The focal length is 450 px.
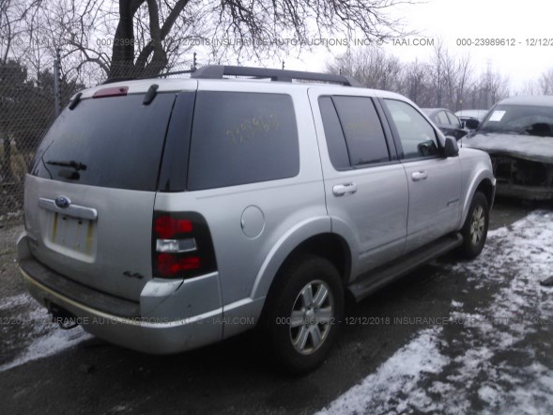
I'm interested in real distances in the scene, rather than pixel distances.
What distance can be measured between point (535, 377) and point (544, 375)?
7 centimetres

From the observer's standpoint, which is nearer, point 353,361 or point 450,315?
point 353,361

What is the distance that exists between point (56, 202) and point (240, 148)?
1.13m

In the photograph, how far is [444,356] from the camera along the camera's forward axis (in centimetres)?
314

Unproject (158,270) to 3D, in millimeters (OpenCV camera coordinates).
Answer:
(-586, 314, 2208)

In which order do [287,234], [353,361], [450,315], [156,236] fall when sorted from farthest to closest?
[450,315]
[353,361]
[287,234]
[156,236]

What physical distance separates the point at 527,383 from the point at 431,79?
3323cm

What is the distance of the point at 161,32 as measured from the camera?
10053mm

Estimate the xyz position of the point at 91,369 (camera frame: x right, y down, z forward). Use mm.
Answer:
(-1257, 1100, 3022)

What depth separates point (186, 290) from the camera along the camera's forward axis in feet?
7.20

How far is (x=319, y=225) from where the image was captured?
2806mm

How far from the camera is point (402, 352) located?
3.19m

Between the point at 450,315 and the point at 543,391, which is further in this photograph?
the point at 450,315

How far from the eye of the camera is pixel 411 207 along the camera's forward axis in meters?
3.76

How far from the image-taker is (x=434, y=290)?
4343 mm

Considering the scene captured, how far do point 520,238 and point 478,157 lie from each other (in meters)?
1.78

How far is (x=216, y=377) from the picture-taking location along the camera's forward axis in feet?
9.61

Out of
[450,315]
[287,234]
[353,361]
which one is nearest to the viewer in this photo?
[287,234]

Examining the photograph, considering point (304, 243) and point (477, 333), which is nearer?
point (304, 243)

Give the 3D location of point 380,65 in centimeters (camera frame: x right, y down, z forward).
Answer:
(689, -941, 2969)

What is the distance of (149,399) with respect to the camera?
2711 millimetres

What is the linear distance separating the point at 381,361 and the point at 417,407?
51 centimetres

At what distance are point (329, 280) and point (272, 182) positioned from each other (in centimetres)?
80
